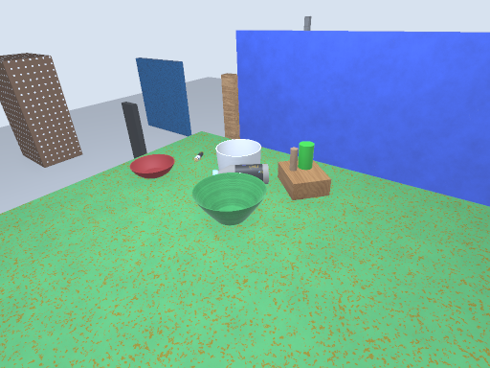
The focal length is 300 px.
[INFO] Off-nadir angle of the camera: 60°
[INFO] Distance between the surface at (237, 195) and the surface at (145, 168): 35.0cm
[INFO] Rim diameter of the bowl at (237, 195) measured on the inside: 16.6cm
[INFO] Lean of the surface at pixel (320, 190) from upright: 0°
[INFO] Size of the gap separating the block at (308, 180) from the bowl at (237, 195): 8.3cm
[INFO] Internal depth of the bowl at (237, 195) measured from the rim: 6.8cm
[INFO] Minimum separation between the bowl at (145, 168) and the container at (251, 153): 12.6cm
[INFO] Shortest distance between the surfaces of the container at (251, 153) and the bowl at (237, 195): 10.4cm
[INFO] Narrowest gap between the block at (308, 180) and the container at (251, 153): 6.5cm
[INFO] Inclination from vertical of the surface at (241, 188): 34°
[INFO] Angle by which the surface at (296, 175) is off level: 1°
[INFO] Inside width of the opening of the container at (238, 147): 13.0cm
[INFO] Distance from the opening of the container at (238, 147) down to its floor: 6.2cm
